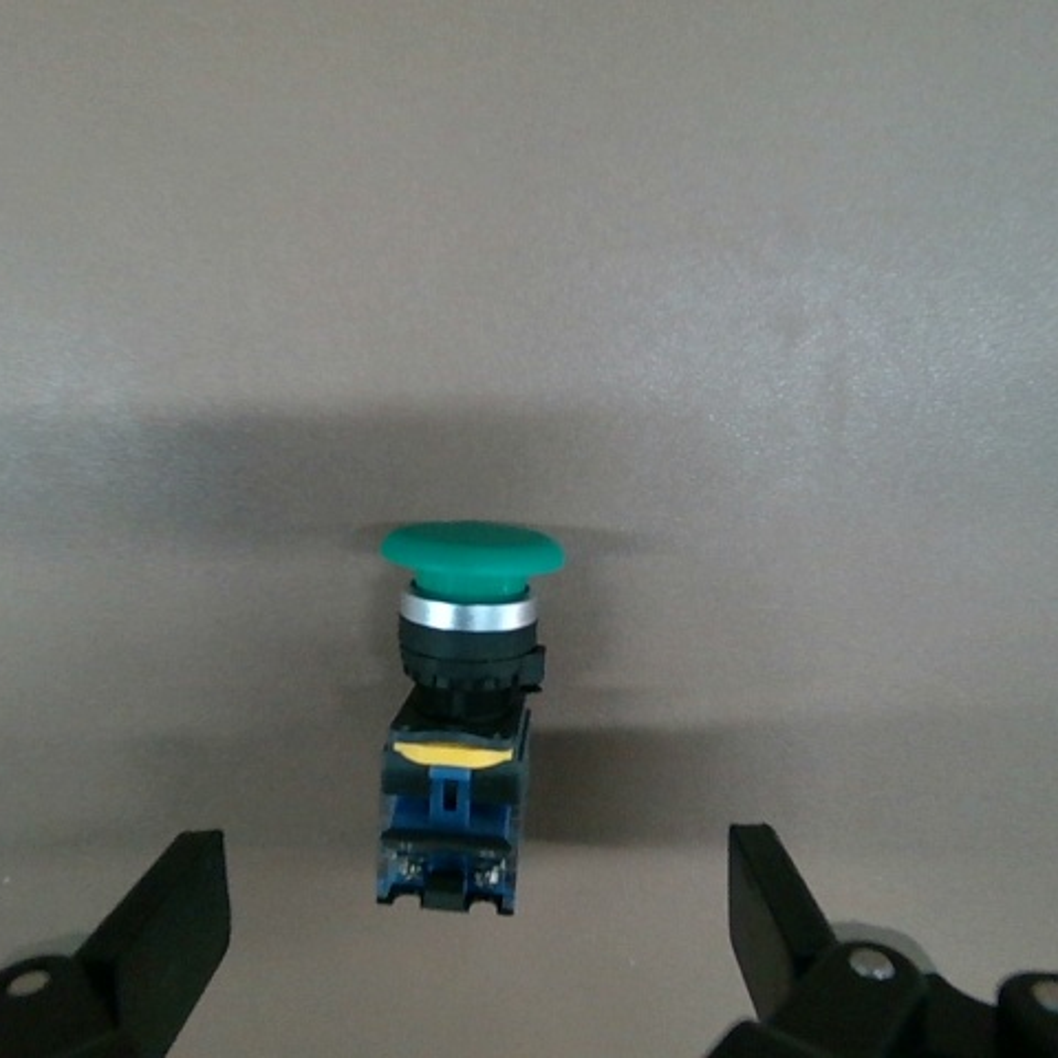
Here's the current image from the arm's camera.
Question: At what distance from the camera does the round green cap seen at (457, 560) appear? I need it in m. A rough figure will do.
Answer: 0.17 meters

